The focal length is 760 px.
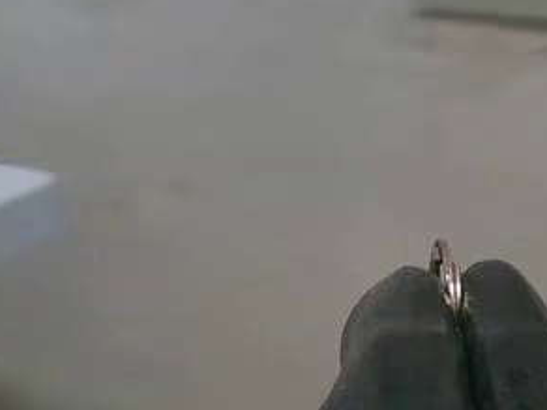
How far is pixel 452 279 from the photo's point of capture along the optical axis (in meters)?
0.091

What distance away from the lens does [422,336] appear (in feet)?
0.241

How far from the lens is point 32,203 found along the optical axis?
1.873 ft

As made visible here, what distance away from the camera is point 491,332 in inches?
2.89

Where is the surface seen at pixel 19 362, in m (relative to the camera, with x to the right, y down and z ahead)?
(-0.263, 0.167, 0.827)

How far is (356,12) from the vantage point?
1.697 feet

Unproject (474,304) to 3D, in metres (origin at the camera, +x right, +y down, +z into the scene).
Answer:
(0.022, 0.011, 0.081)

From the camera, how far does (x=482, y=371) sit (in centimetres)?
6.9

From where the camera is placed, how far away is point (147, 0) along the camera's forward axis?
608 millimetres

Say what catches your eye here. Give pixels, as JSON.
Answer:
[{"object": "small key ring", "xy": [446, 268]}]

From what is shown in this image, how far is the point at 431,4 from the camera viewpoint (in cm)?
48.9
